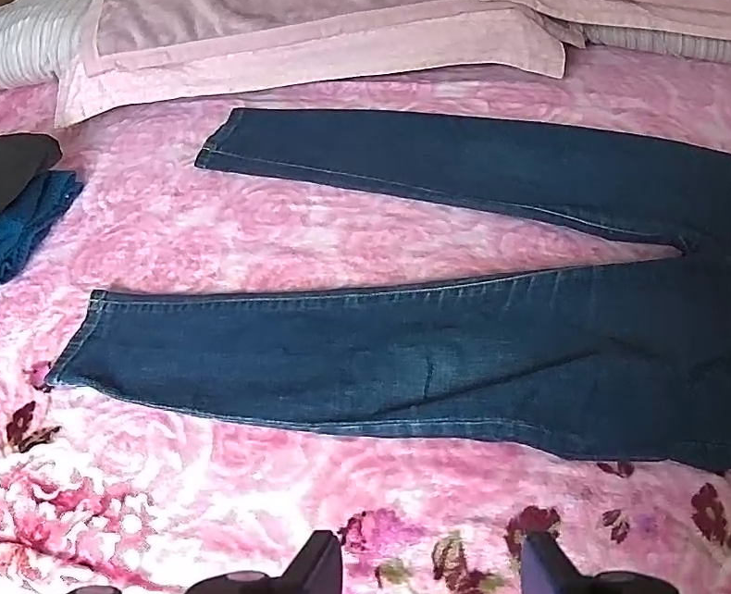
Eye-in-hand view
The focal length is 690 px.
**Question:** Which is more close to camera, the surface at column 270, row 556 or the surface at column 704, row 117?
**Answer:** The surface at column 270, row 556

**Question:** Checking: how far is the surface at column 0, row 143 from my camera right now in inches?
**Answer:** Around 31.5 inches

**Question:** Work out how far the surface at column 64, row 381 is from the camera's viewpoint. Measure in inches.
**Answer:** Around 24.6 inches

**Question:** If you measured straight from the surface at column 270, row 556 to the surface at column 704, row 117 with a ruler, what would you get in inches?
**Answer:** Around 28.5 inches

